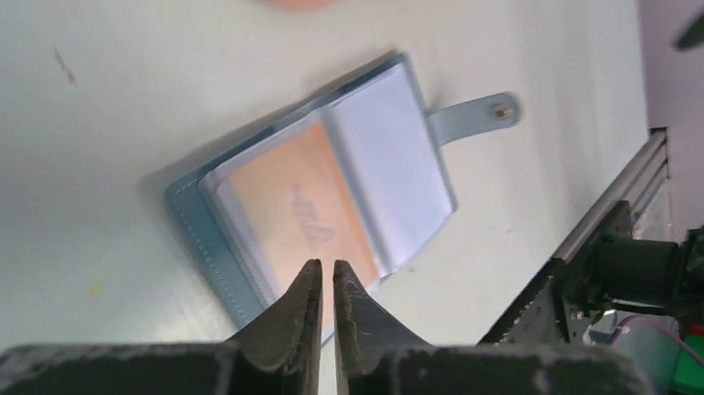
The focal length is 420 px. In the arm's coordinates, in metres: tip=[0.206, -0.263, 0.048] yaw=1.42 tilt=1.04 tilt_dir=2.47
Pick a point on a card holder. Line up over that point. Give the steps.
Card holder: pixel (306, 188)
Spot straight below the gripper: (273, 259)
Error right in the picture: about 0.017 m
Error up in the picture: about 0.030 m
Picture right, in the arm's axes = (cos(yaw), sin(yaw)) = (cos(1.42), sin(1.42)) = (0.150, 0.989)
Picture up, in the arm's axes = (-sin(yaw), cos(yaw)) = (-0.989, 0.150)
Move = error right * picture right + error up * picture up = 0.017 * (0.150, 0.989) + 0.030 * (-0.989, 0.150) = (-0.027, 0.021) m
Goal = tip + move = (0.206, -0.263) + (-0.027, 0.021) = (0.179, -0.242) m
Length of the move = sqrt((-0.027)^2 + 0.021^2) = 0.034 m
Lined up before the move (within 0.02 m)? 0.034 >= 0.02, so no
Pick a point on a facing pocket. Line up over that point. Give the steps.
Facing pocket: pixel (398, 169)
Spot straight below the gripper: (273, 259)
Error right in the picture: about 0.079 m
Error up in the picture: about 0.041 m
Picture right, in the arm's axes = (cos(yaw), sin(yaw)) = (cos(1.42), sin(1.42)) = (0.150, 0.989)
Picture up, in the arm's axes = (-sin(yaw), cos(yaw)) = (-0.989, 0.150)
Move = error right * picture right + error up * picture up = 0.079 * (0.150, 0.989) + 0.041 * (-0.989, 0.150) = (-0.029, 0.084) m
Goal = tip + move = (0.206, -0.263) + (-0.029, 0.084) = (0.177, -0.179) m
Length of the move = sqrt((-0.029)^2 + 0.084^2) = 0.089 m
Lined up before the move (within 0.02 m)? 0.089 >= 0.02, so no
